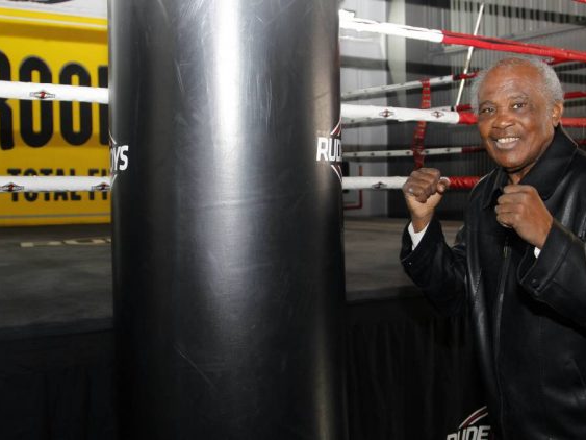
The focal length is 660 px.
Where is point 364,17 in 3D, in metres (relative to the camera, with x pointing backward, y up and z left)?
(-6.57, 2.01, -0.71)

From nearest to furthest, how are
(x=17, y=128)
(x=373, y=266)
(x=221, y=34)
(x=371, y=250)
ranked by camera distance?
(x=221, y=34) → (x=373, y=266) → (x=371, y=250) → (x=17, y=128)

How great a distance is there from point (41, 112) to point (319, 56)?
4.24 meters

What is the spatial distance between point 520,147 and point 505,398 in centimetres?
47

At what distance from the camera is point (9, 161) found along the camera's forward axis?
461 centimetres

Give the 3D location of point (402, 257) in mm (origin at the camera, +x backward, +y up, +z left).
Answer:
(-1377, -77, -226)

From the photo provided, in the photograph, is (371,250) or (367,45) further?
(367,45)

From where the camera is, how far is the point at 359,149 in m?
6.71

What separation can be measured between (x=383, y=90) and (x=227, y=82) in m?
4.44

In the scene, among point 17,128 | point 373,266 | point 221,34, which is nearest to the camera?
point 221,34

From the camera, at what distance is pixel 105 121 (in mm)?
5109

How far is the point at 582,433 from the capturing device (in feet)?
3.84

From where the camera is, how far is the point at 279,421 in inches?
36.9

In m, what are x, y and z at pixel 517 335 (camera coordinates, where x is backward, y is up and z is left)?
(-1.22, -0.21, -0.41)

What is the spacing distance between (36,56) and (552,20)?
13.5 ft

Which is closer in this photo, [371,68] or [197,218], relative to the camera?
[197,218]

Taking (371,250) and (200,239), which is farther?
(371,250)

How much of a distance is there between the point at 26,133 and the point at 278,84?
4227 mm

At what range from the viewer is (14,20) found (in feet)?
15.1

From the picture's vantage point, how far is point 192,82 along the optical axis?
0.90 m

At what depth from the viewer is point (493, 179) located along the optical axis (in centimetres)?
138

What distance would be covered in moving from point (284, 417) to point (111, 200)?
438 millimetres

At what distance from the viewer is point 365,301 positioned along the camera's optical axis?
172 centimetres
